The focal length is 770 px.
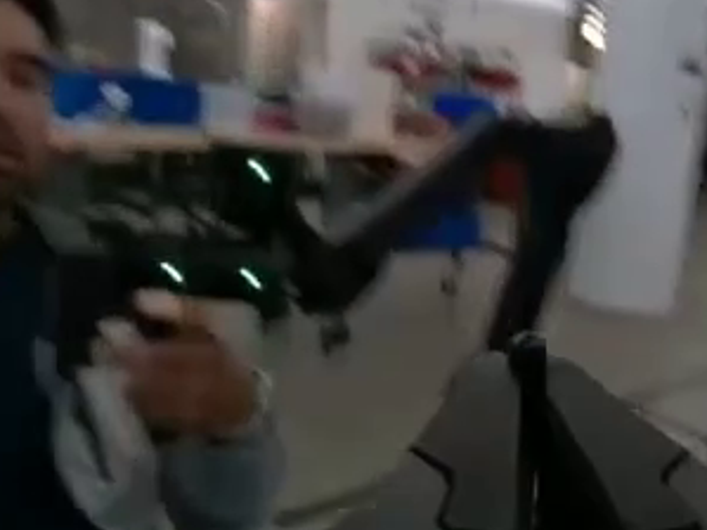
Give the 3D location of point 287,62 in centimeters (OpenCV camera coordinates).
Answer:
(-40.3, -127.4, 491.7)

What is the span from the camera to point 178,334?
0.501m

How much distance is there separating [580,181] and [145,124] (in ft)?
9.418

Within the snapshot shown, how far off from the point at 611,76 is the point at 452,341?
5.514 ft

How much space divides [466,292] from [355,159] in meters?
1.361

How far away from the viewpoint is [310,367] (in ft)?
11.173

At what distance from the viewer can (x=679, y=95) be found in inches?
152.49

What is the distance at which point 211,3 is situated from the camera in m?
4.688

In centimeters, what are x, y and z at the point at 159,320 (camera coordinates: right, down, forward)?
(-11.9, 3.5, 49.9)

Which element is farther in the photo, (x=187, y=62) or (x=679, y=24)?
(x=187, y=62)

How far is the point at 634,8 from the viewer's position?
3.896m

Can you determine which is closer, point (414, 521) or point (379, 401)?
point (414, 521)

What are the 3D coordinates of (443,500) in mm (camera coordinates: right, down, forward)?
(8, 20, 65)

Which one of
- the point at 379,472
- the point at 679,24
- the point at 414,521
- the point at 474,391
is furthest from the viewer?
the point at 679,24

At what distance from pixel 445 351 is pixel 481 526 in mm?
3699

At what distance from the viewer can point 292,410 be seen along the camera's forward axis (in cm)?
296.4

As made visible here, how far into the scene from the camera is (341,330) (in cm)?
383.8

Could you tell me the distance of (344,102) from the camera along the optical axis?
343.3 cm

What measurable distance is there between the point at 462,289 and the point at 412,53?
1.700 metres

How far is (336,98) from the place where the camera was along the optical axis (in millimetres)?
3460

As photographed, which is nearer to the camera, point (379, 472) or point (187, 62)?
point (379, 472)

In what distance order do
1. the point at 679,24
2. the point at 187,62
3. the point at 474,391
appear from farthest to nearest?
the point at 187,62 → the point at 679,24 → the point at 474,391

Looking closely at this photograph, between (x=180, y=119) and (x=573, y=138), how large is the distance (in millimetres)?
2919
